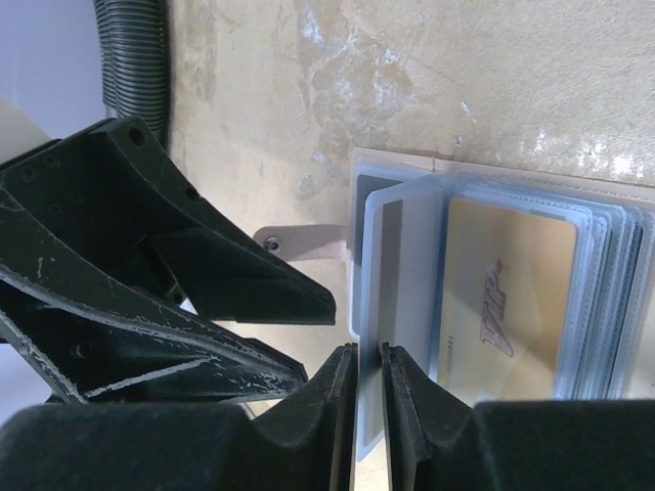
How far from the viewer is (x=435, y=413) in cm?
7.9

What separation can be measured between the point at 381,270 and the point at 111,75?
0.452m

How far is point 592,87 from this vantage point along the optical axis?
5.09 inches

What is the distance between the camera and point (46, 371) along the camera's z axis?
0.166 m

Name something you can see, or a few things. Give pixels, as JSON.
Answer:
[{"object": "clear sleeve", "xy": [373, 266]}]

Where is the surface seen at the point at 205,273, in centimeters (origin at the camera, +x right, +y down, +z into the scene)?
(-5.5, 1.3, 20.8)

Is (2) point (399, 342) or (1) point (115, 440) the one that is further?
(2) point (399, 342)

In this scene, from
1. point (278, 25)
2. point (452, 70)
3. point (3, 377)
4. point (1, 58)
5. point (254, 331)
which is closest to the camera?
point (452, 70)

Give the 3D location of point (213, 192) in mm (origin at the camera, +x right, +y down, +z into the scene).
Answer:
(-102, -48, 418)

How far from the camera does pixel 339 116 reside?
0.791 feet

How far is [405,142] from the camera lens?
201 mm

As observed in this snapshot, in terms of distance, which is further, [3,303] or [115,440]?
[3,303]

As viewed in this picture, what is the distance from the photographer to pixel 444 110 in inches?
7.08

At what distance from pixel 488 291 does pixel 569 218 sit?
0.038 m

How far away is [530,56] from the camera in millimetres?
145

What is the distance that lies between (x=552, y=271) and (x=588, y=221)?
0.018 metres

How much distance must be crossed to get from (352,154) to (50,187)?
0.437 feet

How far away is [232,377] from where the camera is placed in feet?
0.565
